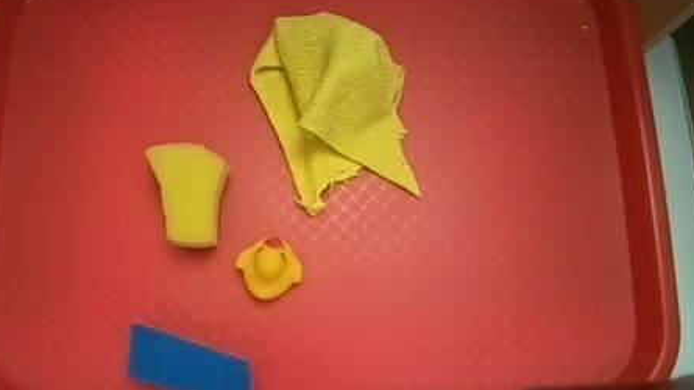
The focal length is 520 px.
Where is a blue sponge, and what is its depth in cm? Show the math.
Pixel: (191, 364)
Edge pixels: (129, 350), (252, 385)
Apparent span = √((252 - 129)² + (385 - 350)²) = 128 px
Physical span ≈ 6.9 cm
Depth = focal length · physical span / apparent span = 520 · 6.9 / 128 = 28.0 cm
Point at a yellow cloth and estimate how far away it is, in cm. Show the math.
Pixel: (331, 106)
Edge pixels: (315, 15), (345, 181)
Apparent span = √((345 - 315)² + (181 - 15)²) = 169 px
Physical span ≈ 9.3 cm
Depth = focal length · physical span / apparent span = 520 · 9.3 / 169 = 28.6 cm
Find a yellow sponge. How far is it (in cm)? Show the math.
Pixel: (191, 195)
Edge pixels: (187, 142), (187, 247)
Apparent span = 247 - 142 = 105 px
Physical span ≈ 5.7 cm
Depth = focal length · physical span / apparent span = 520 · 5.7 / 105 = 28.2 cm
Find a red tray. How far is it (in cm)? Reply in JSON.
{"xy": [518, 348], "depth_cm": 29.1}
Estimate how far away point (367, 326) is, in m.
0.290
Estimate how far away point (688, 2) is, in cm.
26.7
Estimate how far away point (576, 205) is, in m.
0.303
